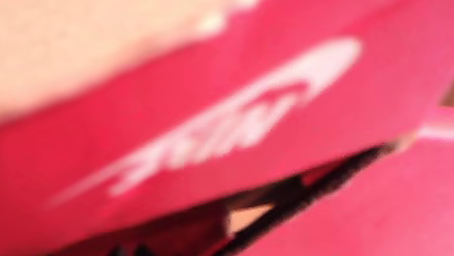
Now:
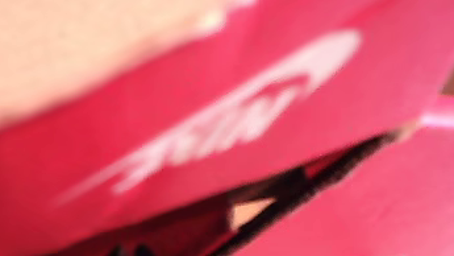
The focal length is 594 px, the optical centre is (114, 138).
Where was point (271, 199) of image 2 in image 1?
[269, 206]
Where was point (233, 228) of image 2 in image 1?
[229, 235]
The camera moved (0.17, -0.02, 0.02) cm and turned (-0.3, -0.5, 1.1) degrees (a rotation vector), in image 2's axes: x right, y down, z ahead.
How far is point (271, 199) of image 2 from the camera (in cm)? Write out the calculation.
In image 1: (269, 206)
Lens distortion: small
Corrected for the turn = (269, 206) rotated by (0.3, 0.5, -1.1) degrees = (276, 200)
Shift in x = 276 − 271 = 5 px, too small to triangulate
Depth by eye ≈ 10.3 cm
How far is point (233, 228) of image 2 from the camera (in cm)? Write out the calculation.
In image 1: (229, 235)
Lens distortion: small
Corrected for the turn = (229, 235) rotated by (0.3, 0.5, -1.1) degrees = (236, 230)
Shift in x = 236 − 233 = 3 px, too small to triangulate
Depth by eye ≈ 11.0 cm
